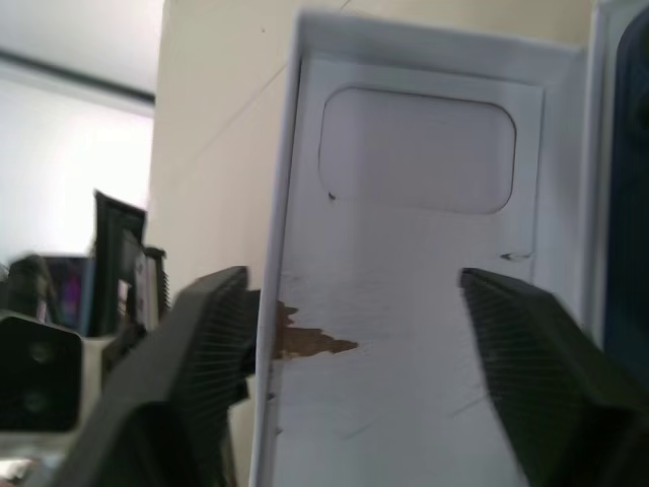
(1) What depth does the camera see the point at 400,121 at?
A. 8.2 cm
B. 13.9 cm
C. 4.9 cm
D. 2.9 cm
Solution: B. 13.9 cm
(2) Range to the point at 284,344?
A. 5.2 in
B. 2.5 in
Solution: A. 5.2 in
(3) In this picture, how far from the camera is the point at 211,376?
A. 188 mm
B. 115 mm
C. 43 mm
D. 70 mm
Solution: D. 70 mm
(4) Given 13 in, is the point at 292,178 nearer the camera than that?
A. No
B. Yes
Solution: B. Yes
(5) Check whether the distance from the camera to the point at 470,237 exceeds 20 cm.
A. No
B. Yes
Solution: A. No
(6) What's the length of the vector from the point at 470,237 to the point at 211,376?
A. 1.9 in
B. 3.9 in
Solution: B. 3.9 in
